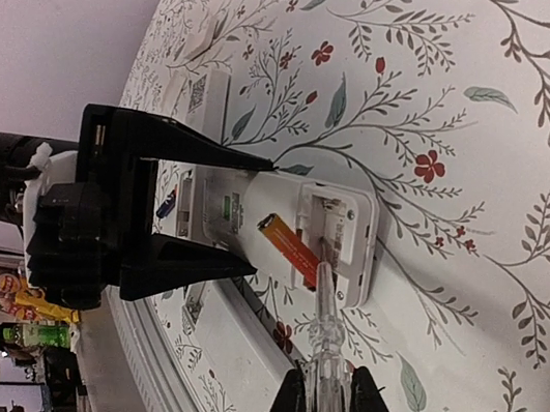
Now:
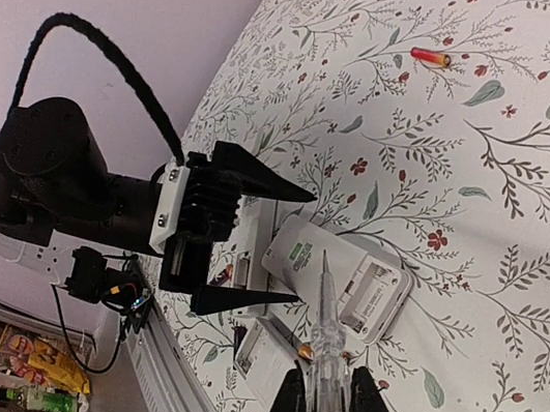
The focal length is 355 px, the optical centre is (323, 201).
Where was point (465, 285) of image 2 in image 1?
[469, 244]
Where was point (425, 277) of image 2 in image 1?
[409, 223]
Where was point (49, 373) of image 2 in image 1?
[37, 308]
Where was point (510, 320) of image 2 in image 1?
[532, 311]
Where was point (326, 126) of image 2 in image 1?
[285, 4]
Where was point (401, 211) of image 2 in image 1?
[377, 118]
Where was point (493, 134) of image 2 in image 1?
[520, 9]
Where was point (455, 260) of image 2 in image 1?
[455, 201]
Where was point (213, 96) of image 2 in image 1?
out of view
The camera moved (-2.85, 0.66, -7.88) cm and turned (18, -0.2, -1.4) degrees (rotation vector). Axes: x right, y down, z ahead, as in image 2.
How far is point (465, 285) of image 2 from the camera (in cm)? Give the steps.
In image 1: (469, 244)
Lens distortion: too large to triangulate
Depth by eye: about 19.5 cm
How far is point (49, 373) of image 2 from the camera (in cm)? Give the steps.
In image 1: (37, 308)
Lens distortion: too large to triangulate
Depth by eye: about 58.9 cm
